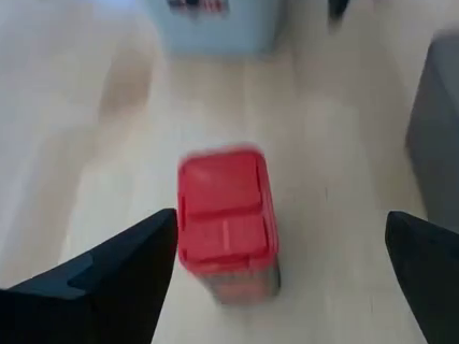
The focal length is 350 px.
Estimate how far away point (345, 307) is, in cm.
21.3
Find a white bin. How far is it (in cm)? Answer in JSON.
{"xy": [230, 28], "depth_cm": 30.6}
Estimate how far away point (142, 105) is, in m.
0.320
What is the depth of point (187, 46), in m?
0.336
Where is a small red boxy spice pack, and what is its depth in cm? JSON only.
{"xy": [228, 226], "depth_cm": 16.5}
